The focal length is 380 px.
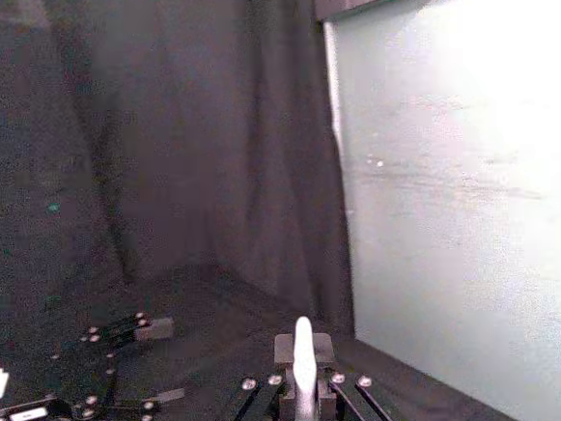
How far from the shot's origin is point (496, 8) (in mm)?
552

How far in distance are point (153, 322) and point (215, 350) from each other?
0.188 meters

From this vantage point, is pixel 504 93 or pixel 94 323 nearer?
pixel 504 93

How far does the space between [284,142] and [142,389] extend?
0.549 metres

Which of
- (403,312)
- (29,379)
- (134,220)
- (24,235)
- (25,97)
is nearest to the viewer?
(29,379)

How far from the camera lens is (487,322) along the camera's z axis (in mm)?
688

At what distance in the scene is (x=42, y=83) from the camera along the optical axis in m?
0.625

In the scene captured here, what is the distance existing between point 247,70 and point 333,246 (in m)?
0.423

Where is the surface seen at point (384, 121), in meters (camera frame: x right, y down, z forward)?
(0.206, -0.177, 0.748)

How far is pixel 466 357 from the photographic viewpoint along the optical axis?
73.9cm

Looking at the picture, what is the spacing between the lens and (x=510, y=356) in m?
0.672

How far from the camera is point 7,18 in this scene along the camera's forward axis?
58.4cm

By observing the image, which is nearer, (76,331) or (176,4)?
(76,331)

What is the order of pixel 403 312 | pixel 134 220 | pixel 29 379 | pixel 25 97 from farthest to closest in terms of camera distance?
pixel 403 312 > pixel 134 220 > pixel 25 97 > pixel 29 379

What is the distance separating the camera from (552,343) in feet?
2.004

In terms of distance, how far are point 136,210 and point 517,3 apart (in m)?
0.726

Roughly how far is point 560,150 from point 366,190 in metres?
0.361

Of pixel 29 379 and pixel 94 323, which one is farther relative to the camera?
pixel 94 323

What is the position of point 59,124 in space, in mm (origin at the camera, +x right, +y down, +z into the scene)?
(-386, -151, 651)

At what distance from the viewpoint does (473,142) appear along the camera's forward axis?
0.627m

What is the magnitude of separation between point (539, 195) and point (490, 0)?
0.985 ft

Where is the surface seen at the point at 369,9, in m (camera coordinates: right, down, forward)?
(0.168, -0.380, 0.707)

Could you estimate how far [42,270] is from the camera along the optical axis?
2.242ft
